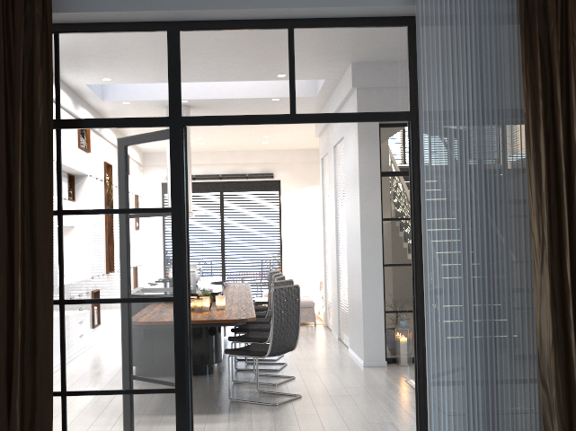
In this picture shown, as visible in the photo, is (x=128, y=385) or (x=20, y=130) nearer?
(x=20, y=130)

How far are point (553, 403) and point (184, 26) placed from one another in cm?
289

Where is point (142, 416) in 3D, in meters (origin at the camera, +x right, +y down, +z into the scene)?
(-0.83, 1.15, 4.51)

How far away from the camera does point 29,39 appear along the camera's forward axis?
4.24m

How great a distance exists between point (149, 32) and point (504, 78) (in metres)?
2.01

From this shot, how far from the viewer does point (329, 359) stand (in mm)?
9352

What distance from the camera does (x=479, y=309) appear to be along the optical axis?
4.39 meters

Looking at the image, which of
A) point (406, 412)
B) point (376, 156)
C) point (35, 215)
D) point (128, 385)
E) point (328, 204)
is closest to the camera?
point (35, 215)

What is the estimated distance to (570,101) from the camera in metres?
4.37

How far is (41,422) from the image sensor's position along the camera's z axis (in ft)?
13.3

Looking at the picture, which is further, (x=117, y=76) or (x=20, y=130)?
(x=117, y=76)

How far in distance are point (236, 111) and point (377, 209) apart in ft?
14.6

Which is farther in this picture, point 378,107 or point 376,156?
point 376,156

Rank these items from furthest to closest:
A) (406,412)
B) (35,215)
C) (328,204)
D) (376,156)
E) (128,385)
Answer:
(328,204), (376,156), (406,412), (128,385), (35,215)

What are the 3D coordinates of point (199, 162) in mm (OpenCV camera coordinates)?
(-1893, -1147, 17045)

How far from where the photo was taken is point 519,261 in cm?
439

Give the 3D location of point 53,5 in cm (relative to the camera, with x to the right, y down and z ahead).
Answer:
(-129, -115, 434)

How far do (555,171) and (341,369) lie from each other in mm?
4769

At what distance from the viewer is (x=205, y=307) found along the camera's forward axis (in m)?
7.19

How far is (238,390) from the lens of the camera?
7.55 m

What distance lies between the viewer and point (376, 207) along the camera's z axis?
8.84 metres

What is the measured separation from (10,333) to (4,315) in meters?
0.10

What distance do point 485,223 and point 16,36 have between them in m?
2.72
